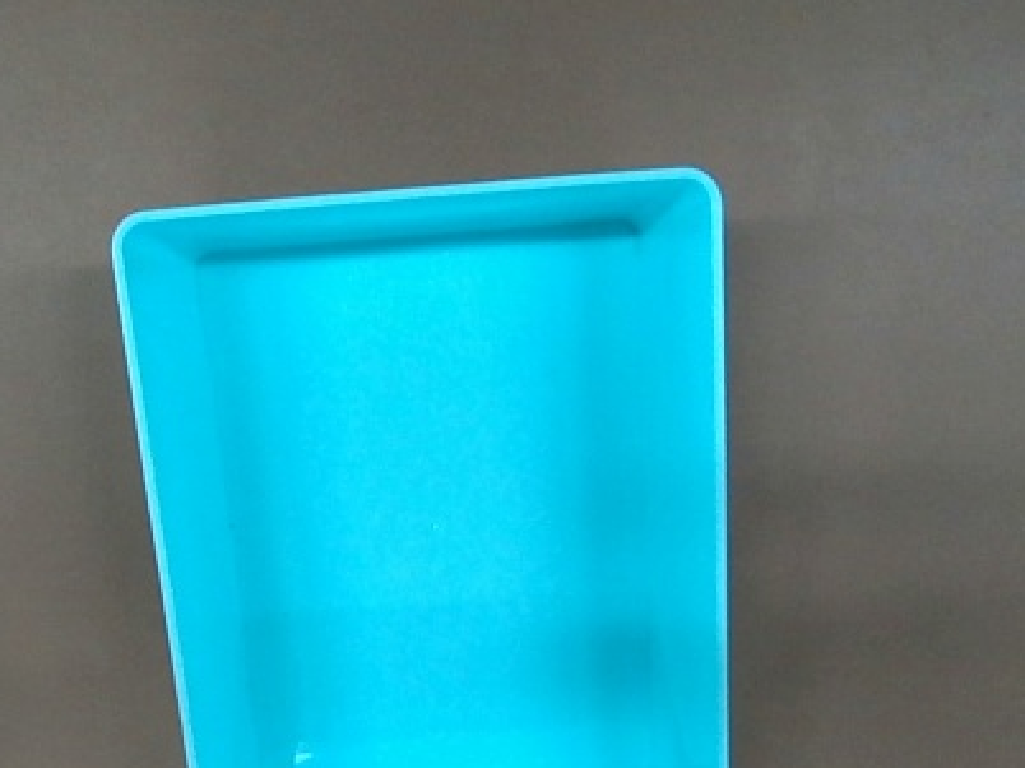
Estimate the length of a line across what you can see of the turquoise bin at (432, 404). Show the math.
True size ≈ 21.3 cm
Edge pixels: (162, 573), (726, 526)
Size in the image = √((726 − 162)² + (573 − 526)²) = 566 px
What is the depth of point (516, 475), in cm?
44.9
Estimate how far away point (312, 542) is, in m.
0.452
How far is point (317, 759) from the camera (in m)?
0.476
